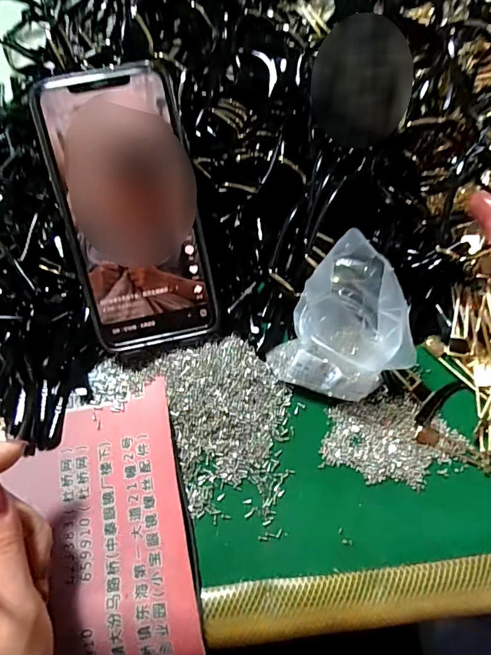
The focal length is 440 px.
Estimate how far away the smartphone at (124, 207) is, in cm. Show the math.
Opposite edges: (94, 69), (163, 344)
True size parallel to the image plane ≈ 17.0 cm
Size in pixels = √((163 - 94)² + (344 - 69)²) = 284 px
Depth = focal length · true size / size in pixels = 440 · 17.0 / 284 = 26.3 cm
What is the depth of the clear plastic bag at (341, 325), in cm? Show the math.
Opposite edges: (358, 230), (279, 380)
True size parallel to the image plane ≈ 10.1 cm
Size in pixels = √((358 - 279)² + (380 - 230)²) = 170 px
Depth = focal length · true size / size in pixels = 440 · 10.1 / 170 = 26.1 cm
